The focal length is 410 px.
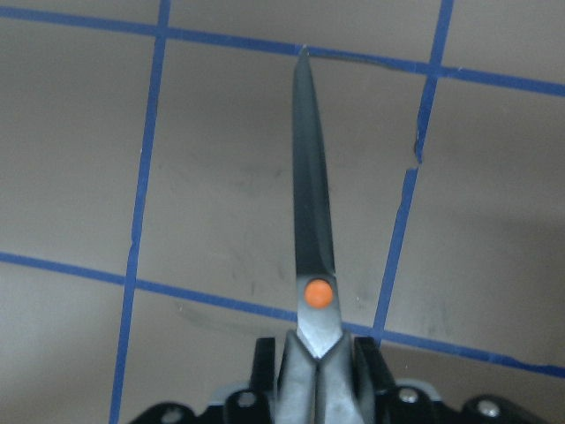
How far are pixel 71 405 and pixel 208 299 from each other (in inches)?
7.62

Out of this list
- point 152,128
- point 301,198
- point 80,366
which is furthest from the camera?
point 80,366

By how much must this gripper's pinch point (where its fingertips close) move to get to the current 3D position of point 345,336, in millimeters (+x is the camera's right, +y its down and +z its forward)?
(9, -15, -18)

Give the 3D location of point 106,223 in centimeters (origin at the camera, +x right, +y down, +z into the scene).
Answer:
(-17.2, 1.0, 39.7)

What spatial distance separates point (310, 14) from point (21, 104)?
0.287m

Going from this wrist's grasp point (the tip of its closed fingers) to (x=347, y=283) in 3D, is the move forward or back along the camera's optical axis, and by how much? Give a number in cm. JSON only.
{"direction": "forward", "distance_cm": 21.5}

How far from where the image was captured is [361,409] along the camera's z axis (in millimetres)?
143

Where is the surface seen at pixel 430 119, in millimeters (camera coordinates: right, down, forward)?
(125, -79, 351)

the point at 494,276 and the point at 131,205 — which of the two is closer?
the point at 494,276

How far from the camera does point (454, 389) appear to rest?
37.5 centimetres

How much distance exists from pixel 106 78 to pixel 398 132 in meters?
0.271

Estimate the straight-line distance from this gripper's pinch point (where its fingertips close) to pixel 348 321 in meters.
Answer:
0.229

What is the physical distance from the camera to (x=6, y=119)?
0.399 m

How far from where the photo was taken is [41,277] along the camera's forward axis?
413 mm

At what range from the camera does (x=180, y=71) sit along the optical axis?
372 mm

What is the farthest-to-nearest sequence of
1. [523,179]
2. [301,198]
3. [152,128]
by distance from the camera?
[152,128] > [523,179] > [301,198]

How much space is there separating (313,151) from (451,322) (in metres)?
0.296

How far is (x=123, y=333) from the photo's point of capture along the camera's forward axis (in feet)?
1.341

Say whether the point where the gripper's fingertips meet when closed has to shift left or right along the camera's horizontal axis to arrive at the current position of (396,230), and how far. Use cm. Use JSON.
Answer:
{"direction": "right", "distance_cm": 8.8}

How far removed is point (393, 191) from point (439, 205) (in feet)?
0.135

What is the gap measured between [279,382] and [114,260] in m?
0.310

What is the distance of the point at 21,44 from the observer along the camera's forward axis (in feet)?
1.272

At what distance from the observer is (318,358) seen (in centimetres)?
14.1

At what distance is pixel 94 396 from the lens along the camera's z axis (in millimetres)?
421

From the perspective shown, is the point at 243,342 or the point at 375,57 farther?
the point at 243,342

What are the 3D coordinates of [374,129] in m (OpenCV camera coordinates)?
(0.079, -0.072, 0.357)

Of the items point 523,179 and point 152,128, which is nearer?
point 523,179
